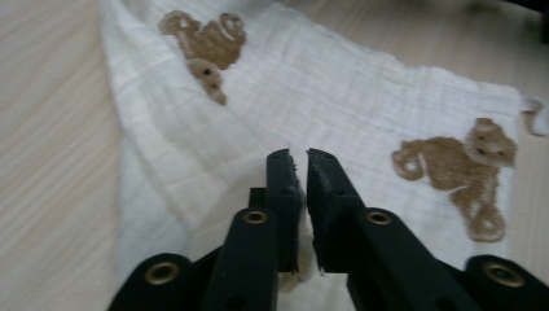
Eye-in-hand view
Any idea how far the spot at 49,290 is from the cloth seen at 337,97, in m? Around 0.172 metres
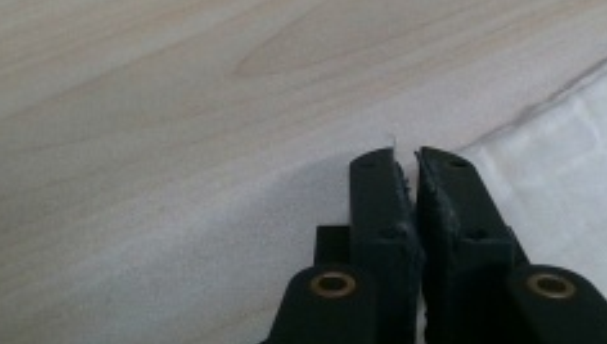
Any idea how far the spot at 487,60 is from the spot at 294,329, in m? Around 0.088 metres
